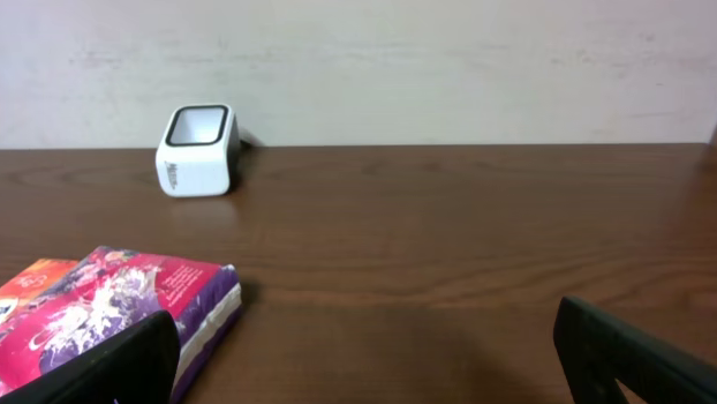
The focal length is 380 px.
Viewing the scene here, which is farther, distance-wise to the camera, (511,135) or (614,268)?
(511,135)

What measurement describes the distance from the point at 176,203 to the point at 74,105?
0.304 m

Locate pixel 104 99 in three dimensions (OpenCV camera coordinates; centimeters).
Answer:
(-40.4, -16.2, 58.8)

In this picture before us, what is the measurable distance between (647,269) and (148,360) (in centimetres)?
41.4

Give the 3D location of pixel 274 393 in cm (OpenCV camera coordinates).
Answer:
(-5.7, 12.9, 25.2)

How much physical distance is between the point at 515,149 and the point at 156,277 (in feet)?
1.732

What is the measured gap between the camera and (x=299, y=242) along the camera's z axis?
1.296ft

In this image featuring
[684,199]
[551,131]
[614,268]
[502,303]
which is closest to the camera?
[502,303]

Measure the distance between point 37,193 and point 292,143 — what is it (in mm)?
356

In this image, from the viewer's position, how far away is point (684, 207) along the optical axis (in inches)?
17.17

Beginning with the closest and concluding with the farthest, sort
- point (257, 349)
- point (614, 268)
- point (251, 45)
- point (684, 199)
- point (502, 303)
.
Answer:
1. point (257, 349)
2. point (502, 303)
3. point (614, 268)
4. point (684, 199)
5. point (251, 45)

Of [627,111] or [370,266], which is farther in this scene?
[627,111]

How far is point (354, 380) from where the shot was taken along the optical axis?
0.259 metres

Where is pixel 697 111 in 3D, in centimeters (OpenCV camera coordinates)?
(51.8, -13.8, 56.7)

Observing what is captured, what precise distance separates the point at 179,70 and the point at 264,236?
32.8 cm

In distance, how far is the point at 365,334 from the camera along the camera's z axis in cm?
29.2

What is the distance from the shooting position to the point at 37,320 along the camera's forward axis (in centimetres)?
23.6

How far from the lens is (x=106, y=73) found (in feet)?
1.859

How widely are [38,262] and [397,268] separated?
1.056 ft

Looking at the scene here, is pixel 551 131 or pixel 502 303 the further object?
pixel 551 131

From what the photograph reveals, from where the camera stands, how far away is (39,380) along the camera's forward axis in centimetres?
6.3

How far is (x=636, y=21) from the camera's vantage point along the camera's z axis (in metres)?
0.508

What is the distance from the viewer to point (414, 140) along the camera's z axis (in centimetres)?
60.5
